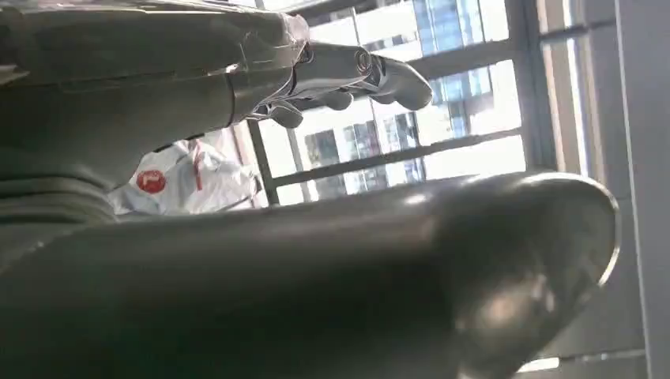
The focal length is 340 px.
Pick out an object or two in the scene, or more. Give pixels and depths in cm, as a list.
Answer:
- bag (150, 181): 22.4 cm

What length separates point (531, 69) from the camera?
2320mm
